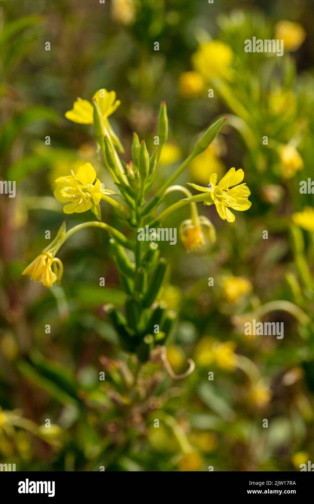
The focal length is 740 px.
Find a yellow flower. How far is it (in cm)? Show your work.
Position in the image: (225, 194)
Endpoints: (188, 184), (249, 194)
Size in pixels = sqrt((249 - 188)^2 + (194 - 184)^2) = 62 px
Real size: about 2.8 cm
Depth = focal length * real size / size in pixels = 740 * 2.8 / 62 = 33.4 cm
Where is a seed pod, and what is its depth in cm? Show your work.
Position in the image: (120, 328)
Endpoints: (108, 304), (132, 351)
Size in pixels = sqrt((132 - 108)^2 + (351 - 304)^2) = 53 px
Real size: about 2.7 cm
Depth = focal length * real size / size in pixels = 740 * 2.7 / 53 = 37.7 cm
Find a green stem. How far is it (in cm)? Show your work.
Position in the image: (103, 227)
Endpoints: (72, 227), (132, 243)
Size in pixels = sqrt((132 - 72)^2 + (243 - 227)^2) = 62 px
Real size: about 3.0 cm
Depth = focal length * real size / size in pixels = 740 * 3.0 / 62 = 35.8 cm
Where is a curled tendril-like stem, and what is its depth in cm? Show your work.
Position in the image: (166, 365)
Endpoints: (153, 351), (190, 374)
Size in pixels = sqrt((190 - 153)^2 + (374 - 351)^2) = 44 px
Real size: about 2.2 cm
Depth = focal length * real size / size in pixels = 740 * 2.2 / 44 = 37.0 cm
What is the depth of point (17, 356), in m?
0.51
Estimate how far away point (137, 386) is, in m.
0.40
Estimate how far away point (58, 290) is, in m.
0.46
